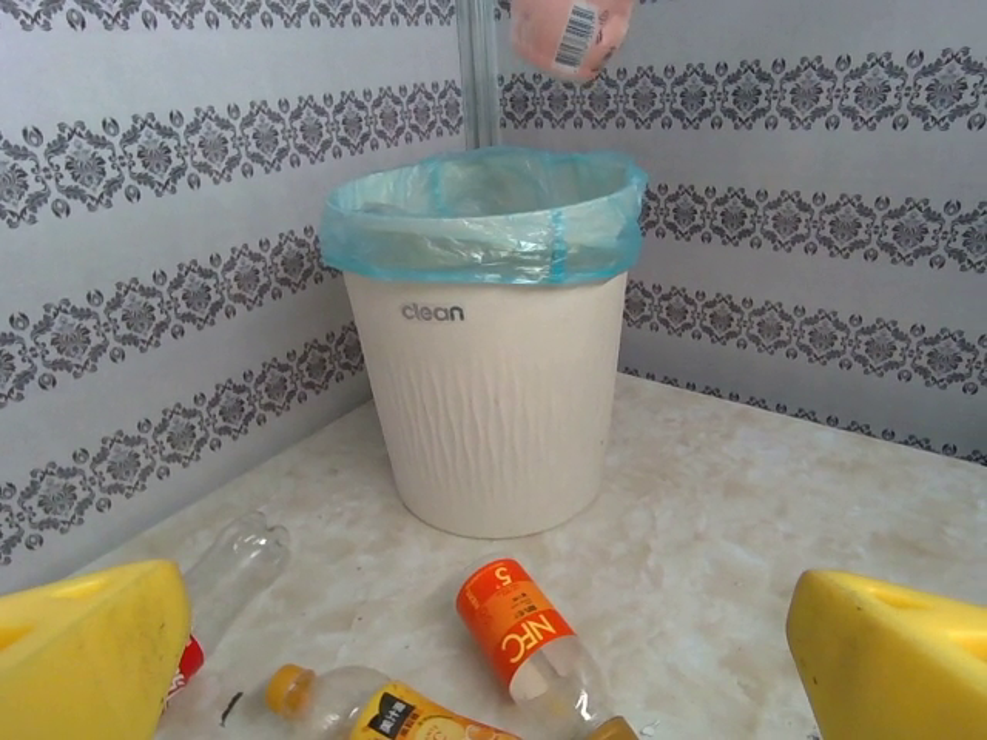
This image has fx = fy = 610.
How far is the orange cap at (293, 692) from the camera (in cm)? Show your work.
True size ≈ 2.8 cm
Edges: (269, 684), (308, 697)
Size in pixels = √((308 - 269)² + (697 - 684)²) = 41 px
Distance = focal length · true size / size in pixels = 610 · 2.8 / 41 = 41.7 cm
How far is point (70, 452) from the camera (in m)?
0.541
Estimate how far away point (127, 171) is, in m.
0.530
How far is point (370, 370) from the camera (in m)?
0.527
